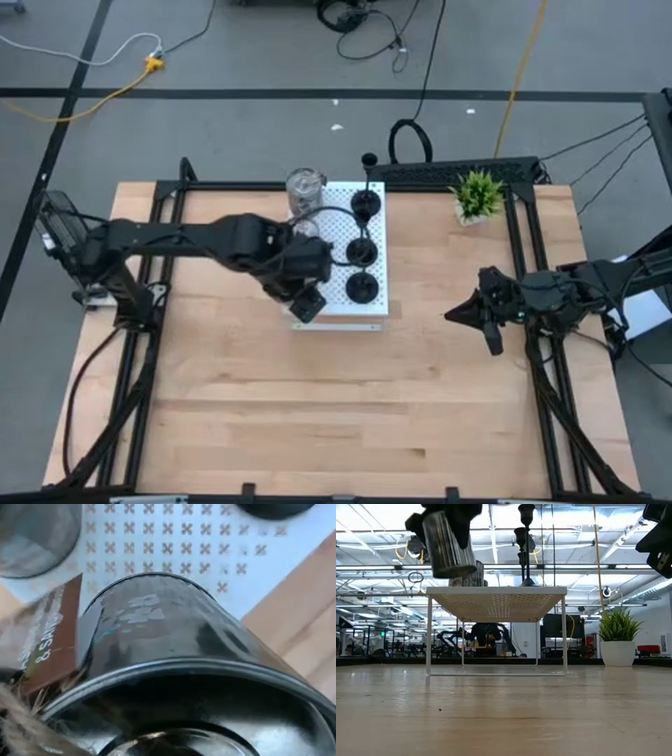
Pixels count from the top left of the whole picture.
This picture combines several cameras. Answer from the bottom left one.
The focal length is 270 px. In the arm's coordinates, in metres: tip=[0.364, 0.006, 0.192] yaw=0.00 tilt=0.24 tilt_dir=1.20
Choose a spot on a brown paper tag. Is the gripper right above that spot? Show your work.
Brown paper tag: at (32, 654)
Going straight down, the gripper lands at: (154, 687)
Offset right in the picture ≈ -0.039 m
Offset up in the picture ≈ 0.021 m
Picture right, in the arm's axes = (cos(yaw), sin(yaw)) = (cos(0.00), sin(0.00)) = (1.000, 0.000)
Picture up, in the arm's axes = (-sin(yaw), cos(yaw)) = (0.000, 1.000)
Move = offset right · picture right + offset up · picture up = -0.039 · (1.000, 0.000) + 0.021 · (0.000, 1.000) = (-0.039, 0.021) m
New position = tip + move = (0.364, 0.006) + (-0.039, 0.021) = (0.325, 0.027) m
Length of the move = √((-0.039)² + 0.021²) = 0.044 m
Lined up (within 0.02 m)? 0.044 ≥ 0.02, so no
